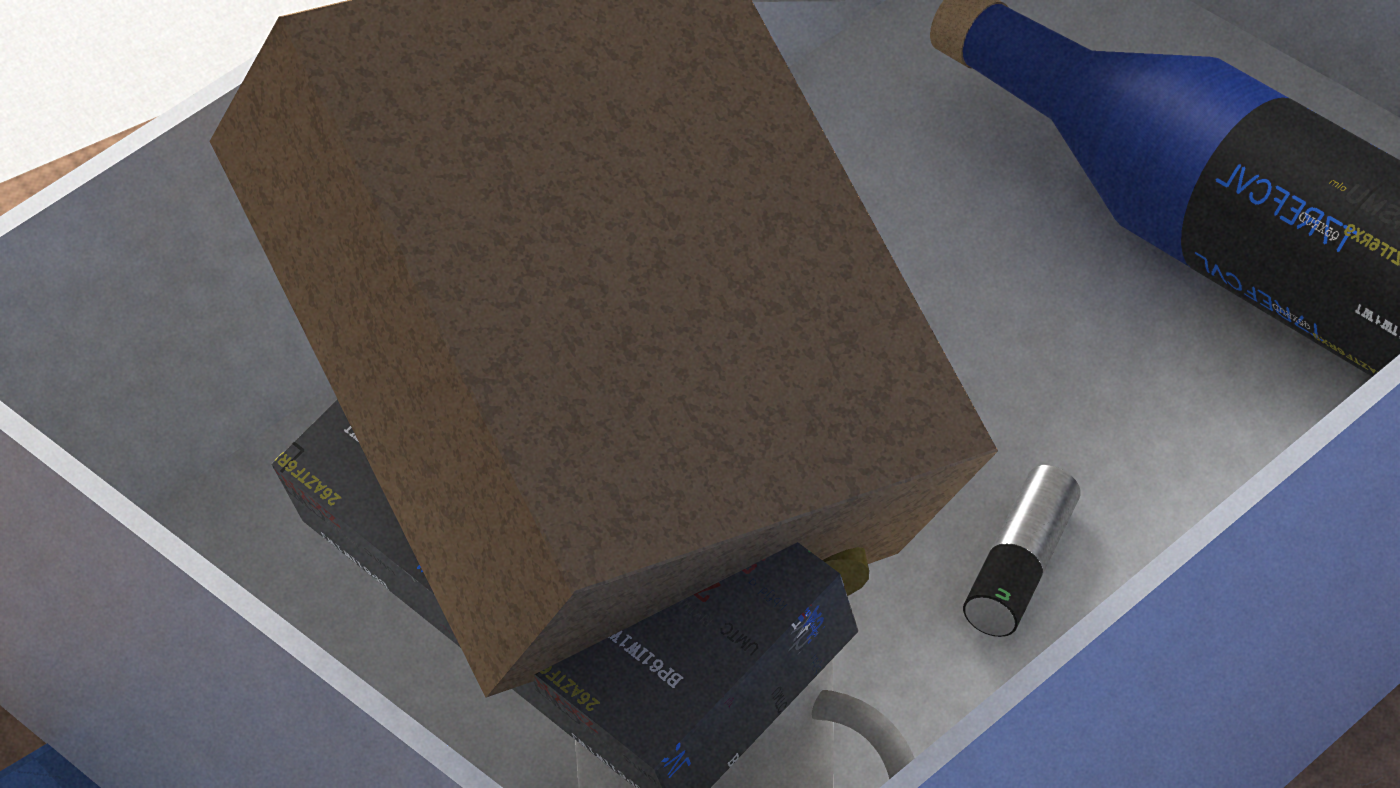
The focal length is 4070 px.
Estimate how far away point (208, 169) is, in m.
1.454
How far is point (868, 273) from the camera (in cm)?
131.2
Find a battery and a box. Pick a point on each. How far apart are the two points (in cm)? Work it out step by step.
Battery: at (1021, 551), depth ≈ 147.3 cm
Box: at (591, 304), depth ≈ 126.4 cm
Gap in the image plane ≈ 17.2 cm
Depth gap = 147.3 - 126.4 = 20.9 cm
Total distance = √(gap in the image plane² + depth gap²) = √(17.2² + 20.9²) = 27.1 cm
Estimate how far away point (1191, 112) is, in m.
1.560
